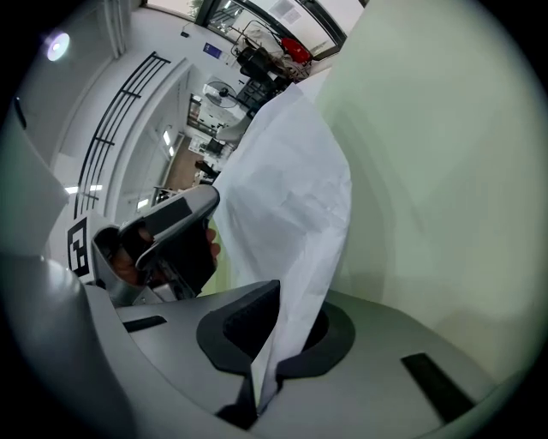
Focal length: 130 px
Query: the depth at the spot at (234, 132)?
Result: 3.5 ft
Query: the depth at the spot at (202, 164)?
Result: 9.5 ft
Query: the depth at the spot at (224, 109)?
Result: 9.9 ft
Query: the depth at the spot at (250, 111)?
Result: 3.5 ft
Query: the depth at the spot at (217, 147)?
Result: 14.6 ft
